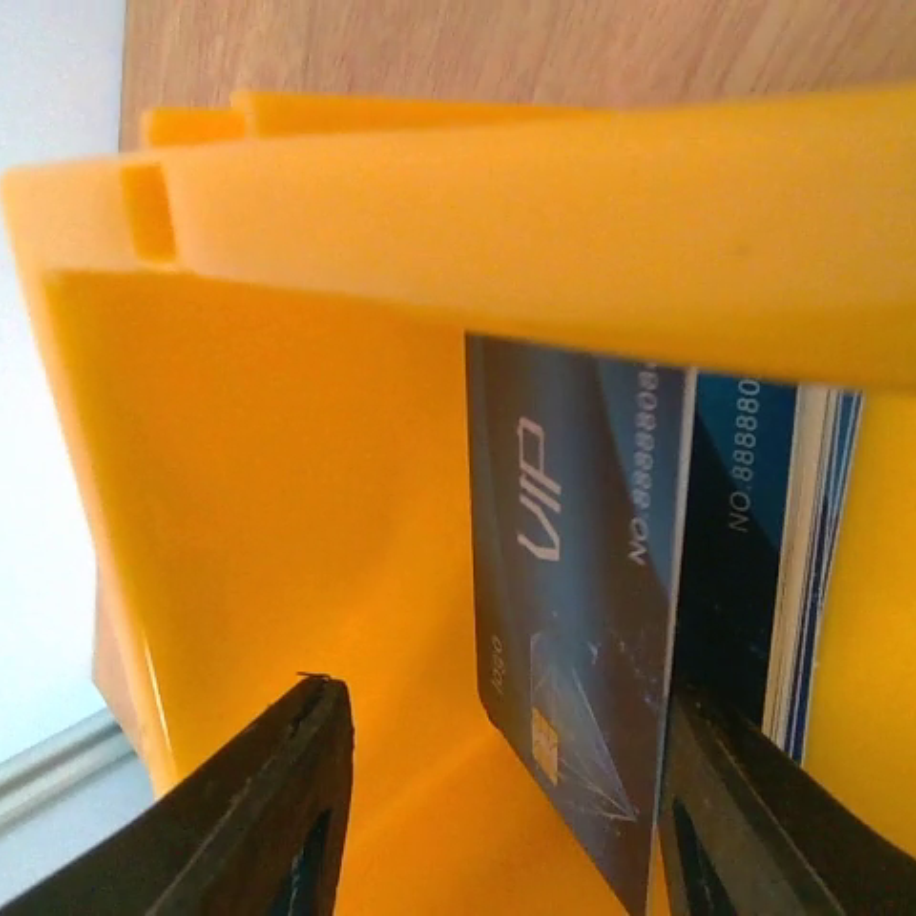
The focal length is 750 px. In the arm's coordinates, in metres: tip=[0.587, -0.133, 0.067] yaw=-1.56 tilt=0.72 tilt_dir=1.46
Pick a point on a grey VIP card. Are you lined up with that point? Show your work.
Grey VIP card: pixel (562, 632)
Spot straight below the gripper: (560, 673)
Error right in the picture ≈ 0.000 m
Error up in the picture ≈ 0.006 m
Picture right, in the arm's axes = (cos(yaw), sin(yaw)) = (cos(-1.56), sin(-1.56)) = (0.011, -1.000)
Picture up, in the arm's axes = (-sin(yaw), cos(yaw)) = (1.000, 0.011)
Move = error right × picture right + error up × picture up = 0.000 × (0.011, -1.000) + 0.006 × (1.000, 0.011) = (0.006, 0.000) m
Goal = tip + move = (0.587, -0.133) + (0.006, 0.000) = (0.593, -0.133) m
Distance to move = √(0.006² + 0.000²) = 0.006 m
Lined up (within 0.02 m)? 0.006 < 0.02, so yes
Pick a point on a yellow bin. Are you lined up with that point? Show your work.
Yellow bin: pixel (277, 497)
Spot straight below the gripper: (560, 673)
Error right in the picture ≈ -0.025 m
Error up in the picture ≈ 0.027 m
Picture right, in the arm's axes = (cos(yaw), sin(yaw)) = (cos(-1.56), sin(-1.56)) = (0.011, -1.000)
Picture up, in the arm's axes = (-sin(yaw), cos(yaw)) = (1.000, 0.011)
Move = error right × picture right + error up × picture up = -0.025 × (0.011, -1.000) + 0.027 × (1.000, 0.011) = (0.027, 0.025) m
Goal = tip + move = (0.587, -0.133) + (0.027, 0.025) = (0.614, -0.108) m
Distance to move = √(0.027² + 0.025²) = 0.037 m
Lined up (within 0.02 m)? 0.037 ≥ 0.02, so no
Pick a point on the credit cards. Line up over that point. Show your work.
Credit cards: pixel (581, 575)
Spot straight below the gripper: (560, 673)
Error right in the picture ≈ 0.004 m
Error up in the picture ≈ 0.017 m
Picture right, in the arm's axes = (cos(yaw), sin(yaw)) = (cos(-1.56), sin(-1.56)) = (0.011, -1.000)
Picture up, in the arm's axes = (-sin(yaw), cos(yaw)) = (1.000, 0.011)
Move = error right × picture right + error up × picture up = 0.004 × (0.011, -1.000) + 0.017 × (1.000, 0.011) = (0.017, -0.004) m
Goal = tip + move = (0.587, -0.133) + (0.017, -0.004) = (0.604, -0.137) m
Distance to move = √(0.017² + (-0.004)²) = 0.017 m
Already lined up (within 0.02 m)? 0.017 < 0.02, so yes
